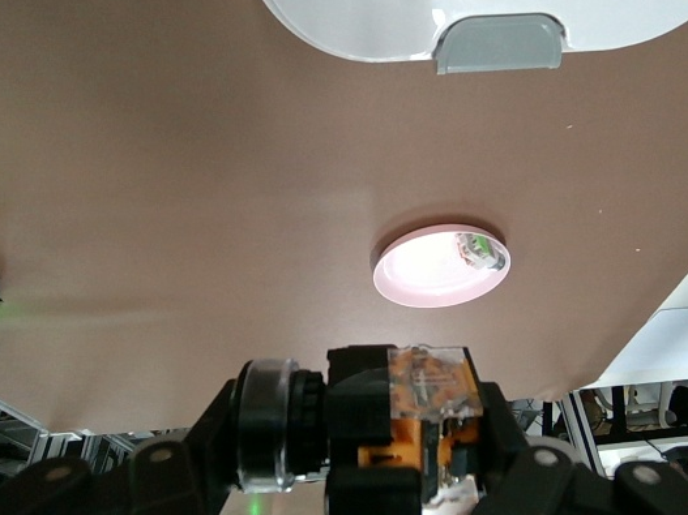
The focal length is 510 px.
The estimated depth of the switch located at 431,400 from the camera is 13.0 centimeters.
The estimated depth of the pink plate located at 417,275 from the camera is 69.3 centimeters.
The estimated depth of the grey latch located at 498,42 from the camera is 24.8 centimeters.
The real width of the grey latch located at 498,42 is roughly 2.7 centimeters.
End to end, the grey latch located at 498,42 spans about 6.6 centimeters.
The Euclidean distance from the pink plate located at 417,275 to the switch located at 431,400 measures 56.4 centimeters.
